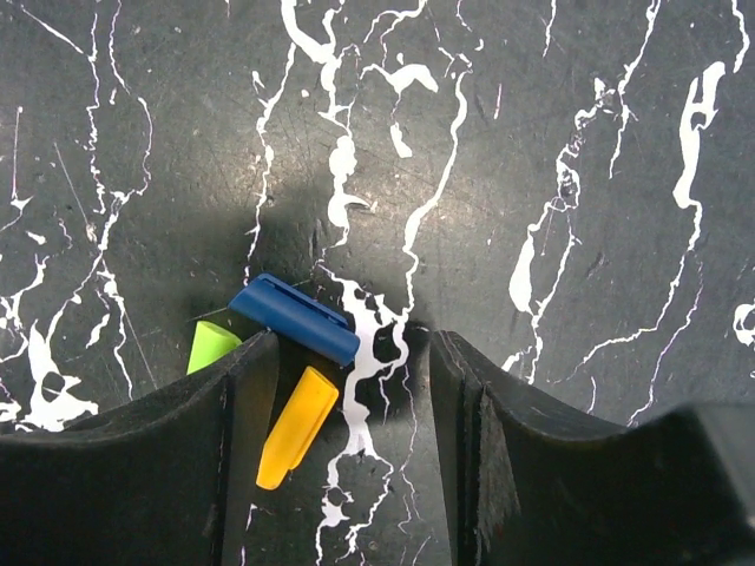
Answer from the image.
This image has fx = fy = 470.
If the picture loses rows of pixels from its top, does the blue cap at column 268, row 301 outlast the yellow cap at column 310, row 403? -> no
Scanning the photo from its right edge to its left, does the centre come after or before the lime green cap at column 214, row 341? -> before
